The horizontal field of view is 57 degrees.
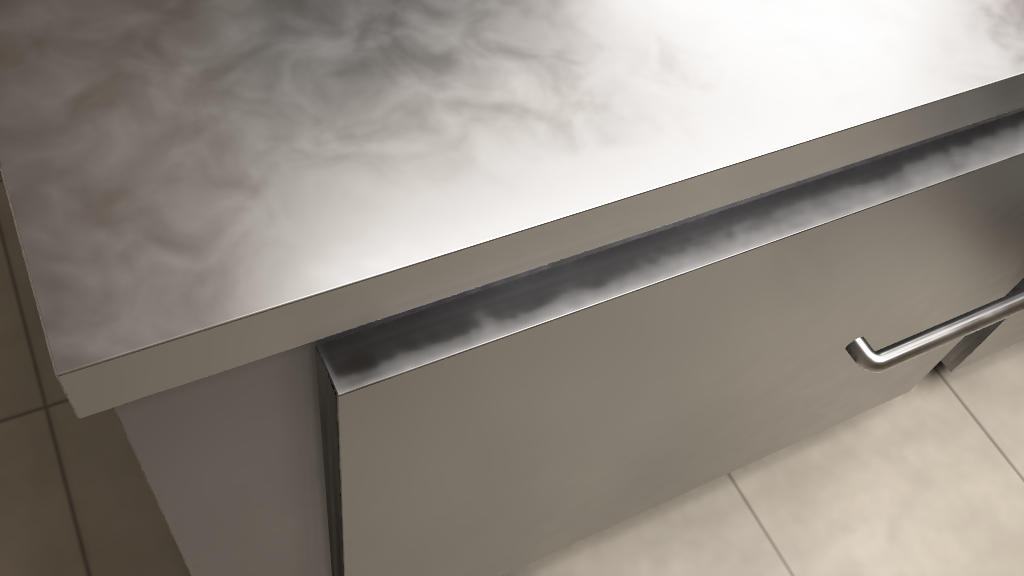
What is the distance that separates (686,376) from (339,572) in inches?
18.07

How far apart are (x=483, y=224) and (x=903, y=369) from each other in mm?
1059

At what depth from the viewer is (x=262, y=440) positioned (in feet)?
2.698

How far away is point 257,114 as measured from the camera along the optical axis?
2.392 feet

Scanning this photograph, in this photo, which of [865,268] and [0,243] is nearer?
[865,268]

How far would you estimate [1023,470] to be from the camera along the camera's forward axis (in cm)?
171.7

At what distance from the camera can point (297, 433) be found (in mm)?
842

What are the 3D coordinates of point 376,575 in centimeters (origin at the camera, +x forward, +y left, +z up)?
(111.9, 16.0, -33.9)

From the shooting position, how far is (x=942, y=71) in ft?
2.849

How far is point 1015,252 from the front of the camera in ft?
4.136

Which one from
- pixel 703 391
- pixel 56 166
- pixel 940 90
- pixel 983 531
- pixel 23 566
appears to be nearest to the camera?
pixel 56 166

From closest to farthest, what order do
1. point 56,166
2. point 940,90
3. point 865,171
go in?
point 56,166 → point 940,90 → point 865,171

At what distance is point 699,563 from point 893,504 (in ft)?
1.243

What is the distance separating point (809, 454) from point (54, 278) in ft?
4.499

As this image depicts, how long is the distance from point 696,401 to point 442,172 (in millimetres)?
552

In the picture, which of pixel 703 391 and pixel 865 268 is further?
pixel 703 391

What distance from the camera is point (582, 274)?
2.654 ft

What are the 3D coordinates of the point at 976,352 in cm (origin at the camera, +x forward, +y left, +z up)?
(167.4, -81.9, -11.4)

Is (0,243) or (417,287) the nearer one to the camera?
(417,287)

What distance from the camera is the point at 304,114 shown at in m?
0.735

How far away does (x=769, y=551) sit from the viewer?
61.62 inches

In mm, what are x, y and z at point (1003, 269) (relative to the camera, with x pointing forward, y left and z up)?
(1303, -674, 25)

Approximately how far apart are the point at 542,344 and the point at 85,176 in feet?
1.236
